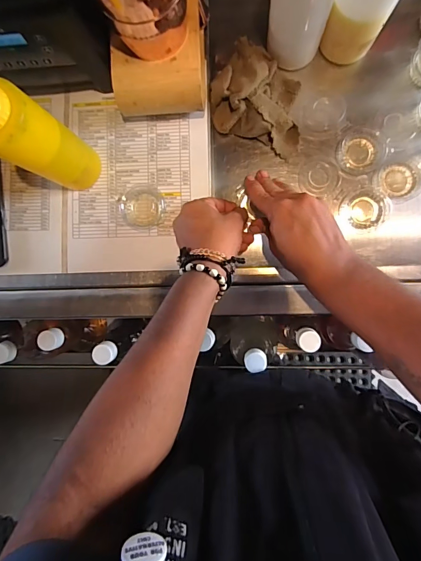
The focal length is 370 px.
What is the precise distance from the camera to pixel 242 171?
19.92 inches

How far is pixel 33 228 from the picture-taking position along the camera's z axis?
50.0cm

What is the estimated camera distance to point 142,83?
413 mm

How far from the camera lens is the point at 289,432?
310 millimetres

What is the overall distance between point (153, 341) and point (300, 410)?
0.489 feet

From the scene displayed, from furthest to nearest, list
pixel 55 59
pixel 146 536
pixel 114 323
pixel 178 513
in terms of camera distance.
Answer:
1. pixel 114 323
2. pixel 55 59
3. pixel 178 513
4. pixel 146 536

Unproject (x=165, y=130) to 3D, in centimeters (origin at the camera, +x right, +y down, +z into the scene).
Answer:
(-6.2, -20.5, 48.1)

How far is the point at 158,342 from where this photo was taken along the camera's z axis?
0.335 meters

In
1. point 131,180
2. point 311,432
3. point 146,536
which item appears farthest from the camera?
point 131,180

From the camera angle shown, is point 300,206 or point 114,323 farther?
point 114,323

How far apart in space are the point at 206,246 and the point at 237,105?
0.695ft

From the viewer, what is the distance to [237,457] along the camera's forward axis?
29.7 centimetres

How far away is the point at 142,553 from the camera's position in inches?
8.45

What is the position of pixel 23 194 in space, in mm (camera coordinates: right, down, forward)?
(-261, -121, 502)

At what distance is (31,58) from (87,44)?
0.072 metres

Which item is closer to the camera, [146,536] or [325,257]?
[146,536]

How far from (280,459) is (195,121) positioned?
0.401m

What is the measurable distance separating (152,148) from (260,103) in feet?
0.508

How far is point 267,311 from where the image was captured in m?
0.478

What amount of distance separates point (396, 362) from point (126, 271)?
1.084ft

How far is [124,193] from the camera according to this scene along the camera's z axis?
48.3 cm

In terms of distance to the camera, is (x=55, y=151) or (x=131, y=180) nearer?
(x=55, y=151)

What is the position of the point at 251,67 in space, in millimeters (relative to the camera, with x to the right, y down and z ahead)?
(54, -277, 453)
